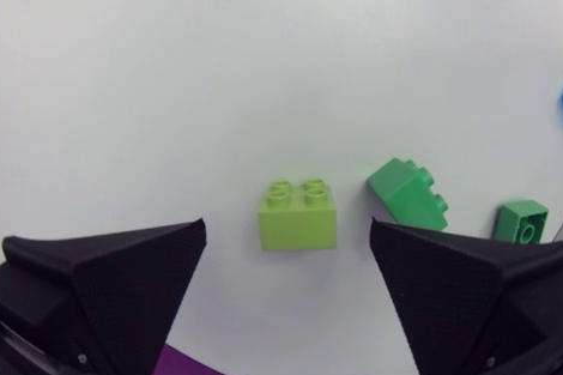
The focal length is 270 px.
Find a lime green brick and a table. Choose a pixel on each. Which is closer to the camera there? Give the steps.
Lime green brick: at (298, 212), depth: about 10.4 cm
Table: at (155, 82), depth: about 13.0 cm
Compare the depths: 10.4 < 13.0
Closer to the camera: lime green brick
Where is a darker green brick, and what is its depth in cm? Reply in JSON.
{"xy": [409, 195], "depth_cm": 10.1}
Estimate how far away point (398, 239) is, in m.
0.084
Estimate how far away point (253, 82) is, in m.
0.127
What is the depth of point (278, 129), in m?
0.131
